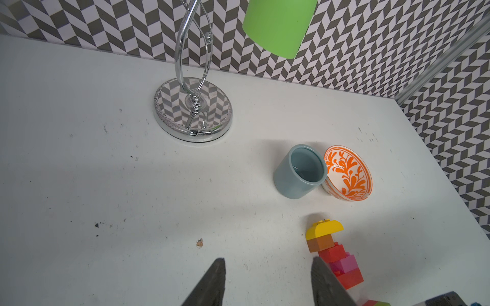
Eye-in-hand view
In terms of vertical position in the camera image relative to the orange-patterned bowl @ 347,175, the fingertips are further down.
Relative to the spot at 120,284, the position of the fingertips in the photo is higher.
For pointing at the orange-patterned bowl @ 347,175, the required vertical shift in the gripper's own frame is down.
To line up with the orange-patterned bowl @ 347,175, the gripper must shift right.
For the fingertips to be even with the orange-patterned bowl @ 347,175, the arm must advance 27 cm.
